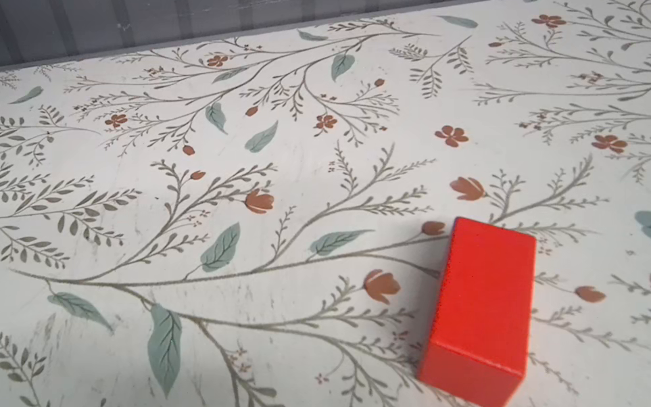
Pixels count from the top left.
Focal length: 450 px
[request] The spot at (224, 13) and the spot at (368, 290): which is further from the camera?
[reply] the spot at (224, 13)
[request] how far away is the spot at (472, 399) from the spot at (82, 114)
(Unit: centimeters)
[reply] 27.7 cm
[request] which one is more distant the spot at (632, 101) or the spot at (472, 399)
[reply] the spot at (632, 101)
[request] How far from the camera would you say the spot at (539, 116) is (centimeters)?
[reply] 29.9 cm
[request] Is the spot at (82, 114) more remote from the camera than the spot at (619, 308)?
[reply] yes
[request] Find the distance between the spot at (224, 13) and the spot at (368, 290). (Unit: centimeters)
[reply] 29.2 cm
[request] How distant is the spot at (632, 101) from the spot at (619, 308) (centimeters)?
[reply] 14.1 cm
